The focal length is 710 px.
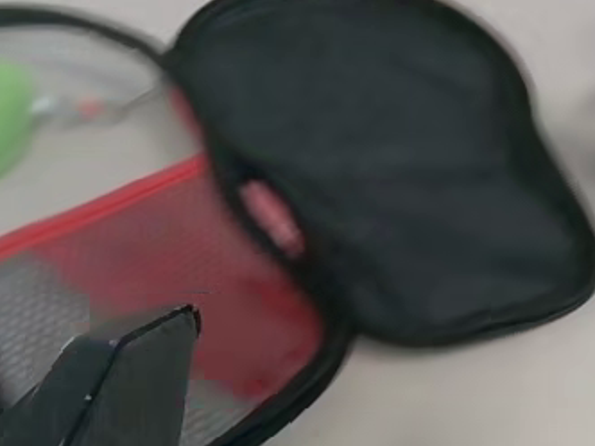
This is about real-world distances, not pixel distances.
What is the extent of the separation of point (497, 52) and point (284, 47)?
11.5 centimetres

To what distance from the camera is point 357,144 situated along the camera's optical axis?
1.085 ft

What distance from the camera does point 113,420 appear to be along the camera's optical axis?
0.073 metres

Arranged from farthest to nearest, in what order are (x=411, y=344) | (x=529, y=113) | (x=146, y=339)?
(x=529, y=113) → (x=411, y=344) → (x=146, y=339)

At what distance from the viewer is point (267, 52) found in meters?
0.372

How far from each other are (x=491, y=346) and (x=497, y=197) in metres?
0.078

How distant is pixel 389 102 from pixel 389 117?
1.1 centimetres

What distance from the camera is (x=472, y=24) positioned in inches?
15.73

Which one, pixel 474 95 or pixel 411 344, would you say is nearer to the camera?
pixel 411 344

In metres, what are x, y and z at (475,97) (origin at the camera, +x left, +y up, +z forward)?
(-0.092, 0.065, 0.358)

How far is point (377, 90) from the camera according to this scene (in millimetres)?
361

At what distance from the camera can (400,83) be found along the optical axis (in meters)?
0.366

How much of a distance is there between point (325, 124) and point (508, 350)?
0.141 m

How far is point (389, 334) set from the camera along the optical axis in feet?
0.826

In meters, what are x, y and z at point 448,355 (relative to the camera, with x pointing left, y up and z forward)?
(-0.057, -0.049, 0.256)

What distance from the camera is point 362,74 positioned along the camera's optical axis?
36.9 centimetres

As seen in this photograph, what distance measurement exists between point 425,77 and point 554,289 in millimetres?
146

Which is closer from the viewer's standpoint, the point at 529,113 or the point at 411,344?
the point at 411,344

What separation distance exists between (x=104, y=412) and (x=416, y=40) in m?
0.350

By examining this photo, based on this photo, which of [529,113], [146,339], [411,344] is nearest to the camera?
[146,339]

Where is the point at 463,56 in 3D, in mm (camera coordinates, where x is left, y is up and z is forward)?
(-90, 90, 379)

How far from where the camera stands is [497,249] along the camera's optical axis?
28.6cm
